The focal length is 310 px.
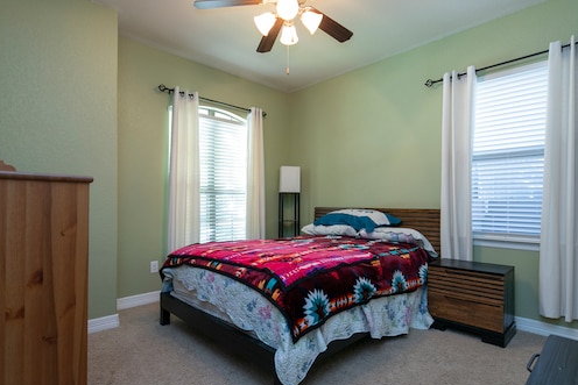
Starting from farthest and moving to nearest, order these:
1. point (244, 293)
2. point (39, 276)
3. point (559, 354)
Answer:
point (244, 293), point (559, 354), point (39, 276)

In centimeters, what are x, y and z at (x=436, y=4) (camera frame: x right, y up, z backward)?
(126, 161, -270)

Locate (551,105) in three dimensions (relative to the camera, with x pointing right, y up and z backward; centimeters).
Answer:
(207, 68, -247)

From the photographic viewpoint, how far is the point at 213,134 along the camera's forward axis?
3838 millimetres

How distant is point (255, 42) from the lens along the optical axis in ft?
11.0

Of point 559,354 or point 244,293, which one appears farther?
point 244,293

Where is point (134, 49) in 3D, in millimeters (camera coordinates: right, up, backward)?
(-1606, 1484, -3280)

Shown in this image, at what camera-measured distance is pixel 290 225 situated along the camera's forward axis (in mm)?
4600

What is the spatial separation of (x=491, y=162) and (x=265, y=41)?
2.26 meters

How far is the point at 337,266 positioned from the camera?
1999mm

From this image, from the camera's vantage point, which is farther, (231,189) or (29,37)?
(231,189)

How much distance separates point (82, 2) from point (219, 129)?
1724mm

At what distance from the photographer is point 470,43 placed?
303 cm

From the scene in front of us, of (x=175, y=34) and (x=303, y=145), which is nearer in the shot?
(x=175, y=34)

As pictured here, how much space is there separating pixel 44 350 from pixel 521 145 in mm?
3344

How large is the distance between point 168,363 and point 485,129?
3240 millimetres

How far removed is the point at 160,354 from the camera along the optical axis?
7.12 ft

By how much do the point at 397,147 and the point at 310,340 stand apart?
250 centimetres

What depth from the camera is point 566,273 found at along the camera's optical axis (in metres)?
2.33

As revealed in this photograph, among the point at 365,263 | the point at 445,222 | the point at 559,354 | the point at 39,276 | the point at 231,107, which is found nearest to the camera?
the point at 39,276

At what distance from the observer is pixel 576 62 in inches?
94.3

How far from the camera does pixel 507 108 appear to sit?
9.12ft

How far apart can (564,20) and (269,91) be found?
10.5ft
